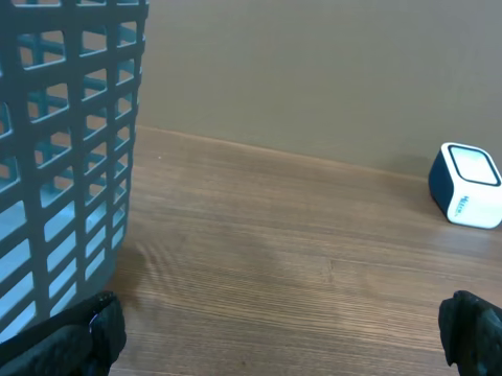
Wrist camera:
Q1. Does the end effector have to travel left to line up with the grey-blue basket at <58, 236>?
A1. Yep

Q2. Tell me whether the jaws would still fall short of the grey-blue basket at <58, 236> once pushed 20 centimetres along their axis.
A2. Nope

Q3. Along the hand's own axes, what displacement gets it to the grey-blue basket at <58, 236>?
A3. 12.8 centimetres left / 3.5 centimetres down / 8.6 centimetres forward

